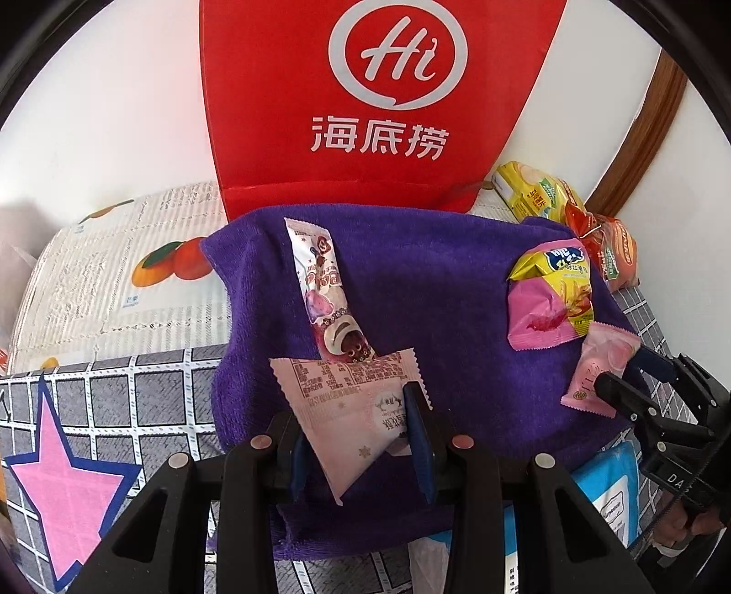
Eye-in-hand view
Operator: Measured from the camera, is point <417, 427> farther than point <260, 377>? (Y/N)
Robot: N
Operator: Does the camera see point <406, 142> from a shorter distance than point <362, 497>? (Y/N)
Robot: N
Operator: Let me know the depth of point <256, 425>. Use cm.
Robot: 11.5 centimeters
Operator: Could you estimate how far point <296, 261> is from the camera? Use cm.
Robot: 17.1 centimeters
